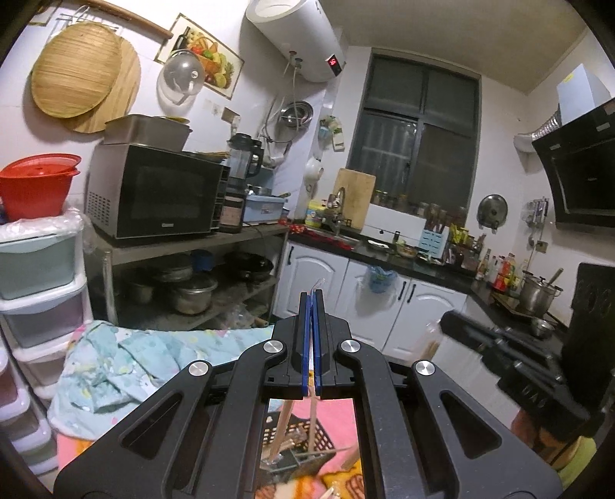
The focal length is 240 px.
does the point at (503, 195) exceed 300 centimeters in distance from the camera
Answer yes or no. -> no
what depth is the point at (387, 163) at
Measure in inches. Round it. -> around 78 inches
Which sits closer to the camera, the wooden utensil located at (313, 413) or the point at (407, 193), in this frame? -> the wooden utensil located at (313, 413)
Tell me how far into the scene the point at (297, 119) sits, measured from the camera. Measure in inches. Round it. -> around 60 inches
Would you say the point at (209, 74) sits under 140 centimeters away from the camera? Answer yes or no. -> yes
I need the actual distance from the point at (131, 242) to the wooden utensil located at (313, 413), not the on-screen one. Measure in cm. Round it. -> around 64 centimeters
